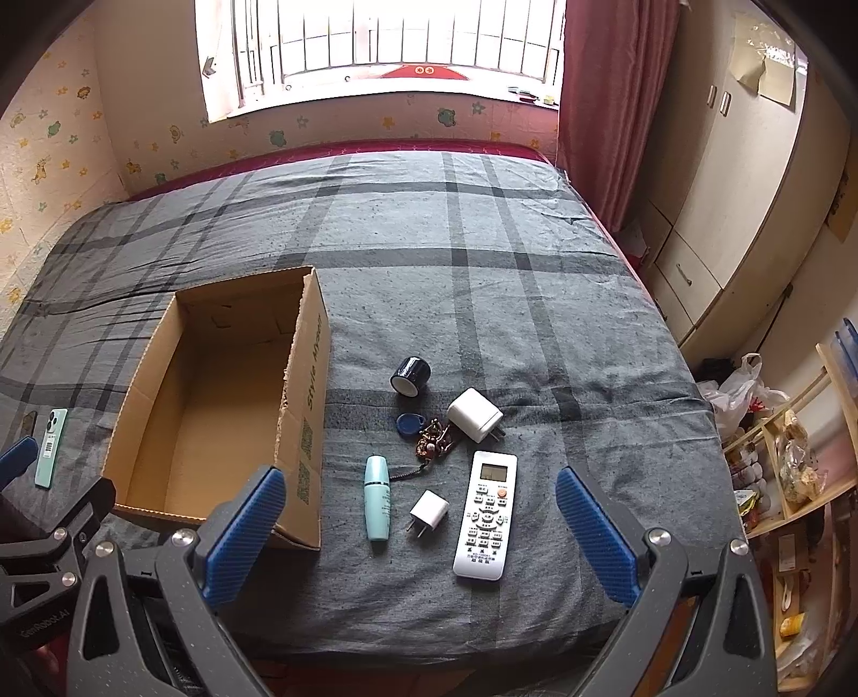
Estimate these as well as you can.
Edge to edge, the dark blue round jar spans 0.037 metres.
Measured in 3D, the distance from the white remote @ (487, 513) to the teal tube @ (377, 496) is 0.108 metres.
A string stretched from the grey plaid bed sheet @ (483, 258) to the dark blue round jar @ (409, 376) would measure 0.302 metres.
